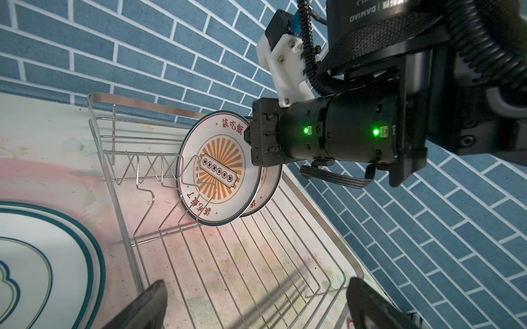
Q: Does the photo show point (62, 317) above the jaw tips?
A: no
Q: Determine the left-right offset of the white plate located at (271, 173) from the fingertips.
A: right: 0.030 metres
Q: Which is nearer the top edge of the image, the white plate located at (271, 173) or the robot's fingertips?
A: the white plate located at (271, 173)
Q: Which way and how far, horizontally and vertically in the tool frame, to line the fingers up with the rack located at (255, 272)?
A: right: 0.001 metres, then down: 0.206 metres
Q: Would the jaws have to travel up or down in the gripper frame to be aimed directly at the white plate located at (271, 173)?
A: down
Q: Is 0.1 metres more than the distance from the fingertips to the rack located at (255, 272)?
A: no
